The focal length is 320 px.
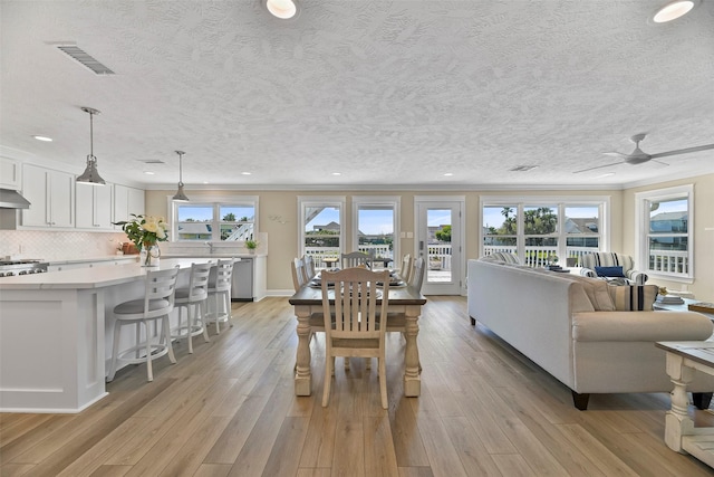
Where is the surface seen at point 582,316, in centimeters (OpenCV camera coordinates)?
(157, 54, 226)

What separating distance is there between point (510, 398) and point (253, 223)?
5.73 meters

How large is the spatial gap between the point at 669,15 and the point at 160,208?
7.72m

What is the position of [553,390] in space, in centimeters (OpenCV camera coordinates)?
(156, 120, 257)

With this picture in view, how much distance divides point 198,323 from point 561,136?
16.4ft

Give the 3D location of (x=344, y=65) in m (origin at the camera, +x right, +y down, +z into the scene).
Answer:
(-0.08, -1.14, 2.15)

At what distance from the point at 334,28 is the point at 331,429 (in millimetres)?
2355

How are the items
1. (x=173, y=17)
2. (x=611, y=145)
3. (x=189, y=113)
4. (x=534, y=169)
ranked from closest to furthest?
1. (x=173, y=17)
2. (x=189, y=113)
3. (x=611, y=145)
4. (x=534, y=169)

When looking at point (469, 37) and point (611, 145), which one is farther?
point (611, 145)

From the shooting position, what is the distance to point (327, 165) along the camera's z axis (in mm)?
4961

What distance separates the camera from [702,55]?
79.4 inches

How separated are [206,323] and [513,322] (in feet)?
12.0

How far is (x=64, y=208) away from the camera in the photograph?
4980mm

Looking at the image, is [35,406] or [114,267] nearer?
[35,406]

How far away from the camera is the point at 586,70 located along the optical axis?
221 cm

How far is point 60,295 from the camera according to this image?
2223 millimetres

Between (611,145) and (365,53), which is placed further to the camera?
(611,145)

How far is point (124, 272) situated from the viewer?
115 inches

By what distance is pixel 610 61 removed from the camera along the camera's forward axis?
210 centimetres

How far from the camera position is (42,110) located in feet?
9.47

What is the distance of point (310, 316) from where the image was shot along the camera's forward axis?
2.62 m

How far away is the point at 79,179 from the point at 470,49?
3654 mm

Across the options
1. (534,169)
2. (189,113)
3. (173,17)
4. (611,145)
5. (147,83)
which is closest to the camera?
(173,17)
